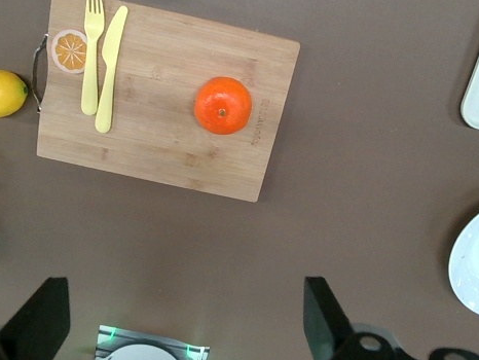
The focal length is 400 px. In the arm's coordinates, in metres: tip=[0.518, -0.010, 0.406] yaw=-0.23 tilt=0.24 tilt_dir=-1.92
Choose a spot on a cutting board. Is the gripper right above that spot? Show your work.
Cutting board: pixel (155, 141)
Where the gripper would land: (211, 95)
Offset right in the picture: about -0.083 m
Offset up in the picture: about -0.076 m
Picture right, in the arm's axes = (cos(yaw), sin(yaw)) = (cos(-0.23), sin(-0.23)) = (0.974, -0.228)
Picture up, in the arm's axes = (-sin(yaw), cos(yaw)) = (0.228, 0.974)
Move = offset right * picture right + offset up * picture up = -0.083 * (0.974, -0.228) + (-0.076) * (0.228, 0.974) = (-0.098, -0.055) m
Target = tip + move = (0.518, -0.010) + (-0.098, -0.055) = (0.420, -0.065) m
Distance to move = sqrt((-0.098)^2 + (-0.055)^2) = 0.112 m
Lined up (within 0.02 m)? 0.112 >= 0.02, so no
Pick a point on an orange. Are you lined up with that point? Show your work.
Orange: pixel (222, 105)
Where the gripper would land: (211, 95)
Offset right in the picture: about 0.013 m
Offset up in the picture: about -0.010 m
Picture right, in the arm's axes = (cos(yaw), sin(yaw)) = (cos(-0.23), sin(-0.23)) = (0.974, -0.228)
Picture up, in the arm's axes = (-sin(yaw), cos(yaw)) = (0.228, 0.974)
Move = offset right * picture right + offset up * picture up = 0.013 * (0.974, -0.228) + (-0.010) * (0.228, 0.974) = (0.010, -0.013) m
Target = tip + move = (0.518, -0.010) + (0.010, -0.013) = (0.528, -0.023) m
Distance to move = sqrt(0.010^2 + (-0.013)^2) = 0.016 m
Lined up (within 0.02 m)? 0.016 < 0.02, so yes
